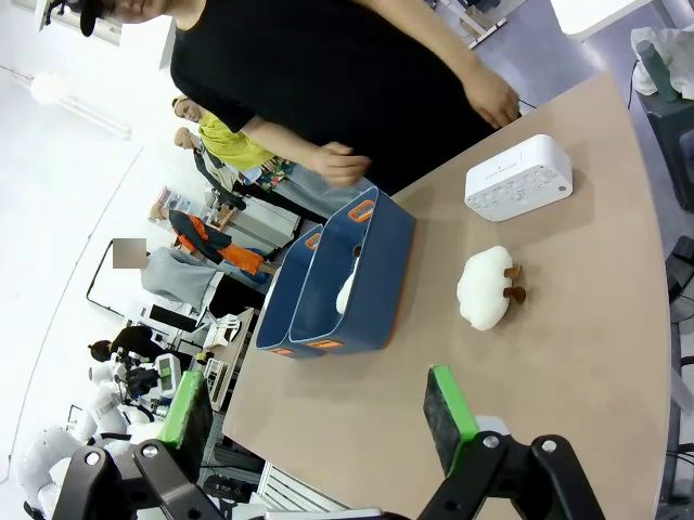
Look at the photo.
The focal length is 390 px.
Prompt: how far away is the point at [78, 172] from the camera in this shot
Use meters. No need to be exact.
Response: Approx. 4.11 m.

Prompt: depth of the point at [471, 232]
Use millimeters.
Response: Approx. 541 mm.

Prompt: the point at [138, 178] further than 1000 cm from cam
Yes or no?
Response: No.

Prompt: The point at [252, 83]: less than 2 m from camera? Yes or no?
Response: Yes.

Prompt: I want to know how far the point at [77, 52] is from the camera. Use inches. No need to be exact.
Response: Approx. 126 in.

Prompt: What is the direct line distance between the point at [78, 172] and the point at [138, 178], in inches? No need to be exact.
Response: Approx. 33 in.

